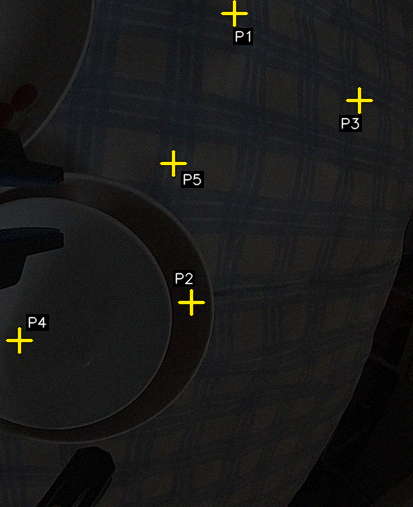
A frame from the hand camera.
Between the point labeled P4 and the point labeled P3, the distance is 0.29 metres.
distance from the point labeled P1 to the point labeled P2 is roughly 0.17 metres
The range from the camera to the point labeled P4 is 0.15 metres.
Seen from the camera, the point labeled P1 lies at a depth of 0.19 metres.
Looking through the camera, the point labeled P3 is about 0.26 metres away.
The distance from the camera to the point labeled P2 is 0.17 metres.
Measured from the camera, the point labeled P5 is 0.20 metres away.
